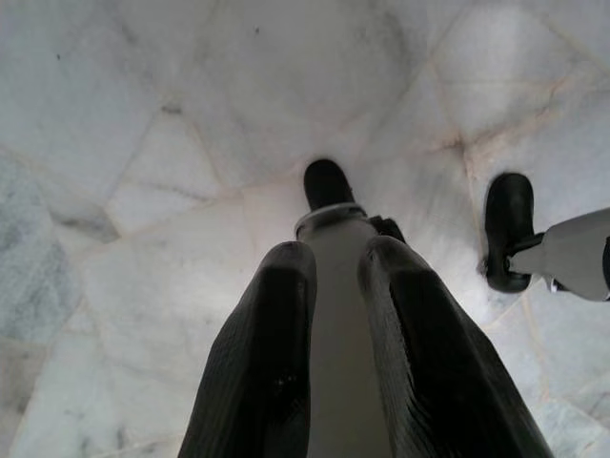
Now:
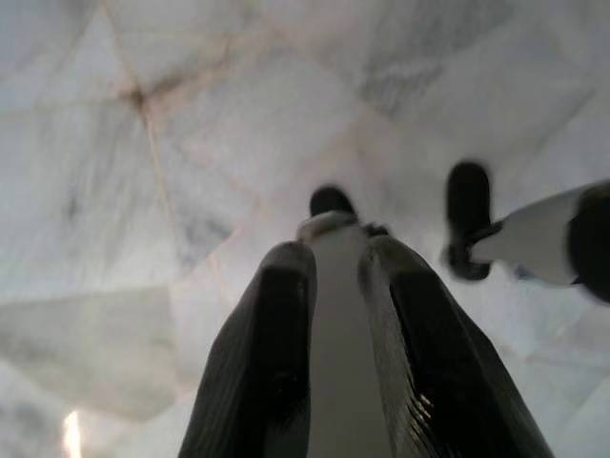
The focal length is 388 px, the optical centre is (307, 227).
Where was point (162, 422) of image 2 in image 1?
out of view
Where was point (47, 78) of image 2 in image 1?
out of view
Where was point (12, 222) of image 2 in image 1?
out of view
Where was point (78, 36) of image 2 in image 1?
out of view
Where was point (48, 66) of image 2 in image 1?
out of view
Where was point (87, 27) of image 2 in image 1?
out of view
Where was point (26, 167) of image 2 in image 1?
out of view
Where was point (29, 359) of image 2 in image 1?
out of view
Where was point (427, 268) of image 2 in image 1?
on the gripper
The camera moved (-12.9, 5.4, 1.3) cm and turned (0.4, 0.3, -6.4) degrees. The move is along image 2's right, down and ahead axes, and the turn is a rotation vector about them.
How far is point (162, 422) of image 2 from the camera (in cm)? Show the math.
Same point in image 1: out of view, so can't triangulate
Depth by eye ≈ 70.7 cm
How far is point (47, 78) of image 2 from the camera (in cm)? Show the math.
Same point in image 1: out of view, so can't triangulate
Depth by eye ≈ 61.0 cm
